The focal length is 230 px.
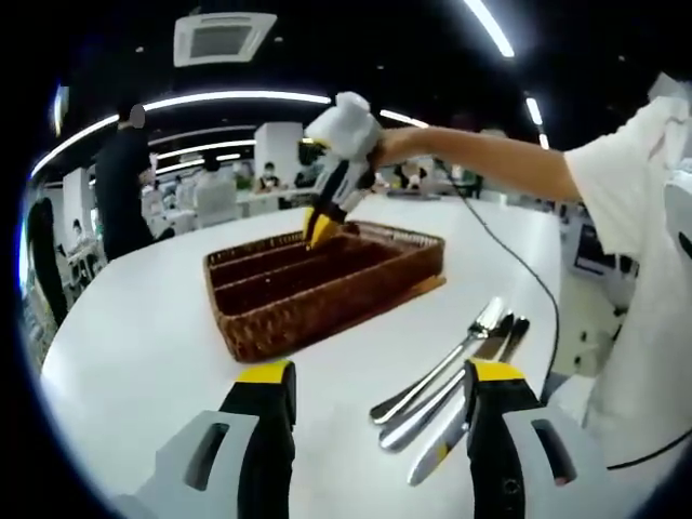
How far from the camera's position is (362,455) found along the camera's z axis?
110mm

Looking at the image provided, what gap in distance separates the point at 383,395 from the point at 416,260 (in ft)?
0.66

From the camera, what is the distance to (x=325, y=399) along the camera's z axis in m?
0.15

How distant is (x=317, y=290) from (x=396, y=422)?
0.14 meters

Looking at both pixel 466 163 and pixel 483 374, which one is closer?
pixel 483 374

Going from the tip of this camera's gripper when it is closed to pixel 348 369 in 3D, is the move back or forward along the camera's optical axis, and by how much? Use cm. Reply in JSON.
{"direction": "forward", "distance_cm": 6.2}

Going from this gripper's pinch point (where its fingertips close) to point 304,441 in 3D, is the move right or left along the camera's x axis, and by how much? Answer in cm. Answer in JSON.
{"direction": "left", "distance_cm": 4.2}

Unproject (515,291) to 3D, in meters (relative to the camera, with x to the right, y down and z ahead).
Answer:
(0.226, 0.038, 0.303)

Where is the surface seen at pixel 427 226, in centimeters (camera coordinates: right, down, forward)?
(18.3, -12.6, 69.6)

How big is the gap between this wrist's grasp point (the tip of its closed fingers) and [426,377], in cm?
8.3

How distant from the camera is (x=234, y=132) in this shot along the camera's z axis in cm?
365.4

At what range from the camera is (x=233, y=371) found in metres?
0.17

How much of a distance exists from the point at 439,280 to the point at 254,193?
10.342 ft

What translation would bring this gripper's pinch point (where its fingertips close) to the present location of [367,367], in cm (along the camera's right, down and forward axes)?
(0.1, 3.8, 6.5)

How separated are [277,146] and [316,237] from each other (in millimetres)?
4437

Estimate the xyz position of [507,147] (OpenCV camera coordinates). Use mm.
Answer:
(192, -165, 244)

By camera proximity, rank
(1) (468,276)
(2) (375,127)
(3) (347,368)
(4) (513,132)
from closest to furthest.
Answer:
1. (3) (347,368)
2. (2) (375,127)
3. (1) (468,276)
4. (4) (513,132)

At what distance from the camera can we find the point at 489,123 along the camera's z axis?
3.39m

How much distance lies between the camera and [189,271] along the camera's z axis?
1.273 ft

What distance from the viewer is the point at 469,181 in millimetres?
1648

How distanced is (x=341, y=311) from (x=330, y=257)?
0.334 ft

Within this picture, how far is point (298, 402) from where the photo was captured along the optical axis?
0.492 feet

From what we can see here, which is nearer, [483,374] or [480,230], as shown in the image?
[483,374]

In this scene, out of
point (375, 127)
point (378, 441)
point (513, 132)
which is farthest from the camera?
point (513, 132)

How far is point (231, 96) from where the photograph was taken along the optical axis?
251.7 centimetres

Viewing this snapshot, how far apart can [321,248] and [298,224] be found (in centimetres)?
42.5

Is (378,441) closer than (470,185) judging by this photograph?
Yes
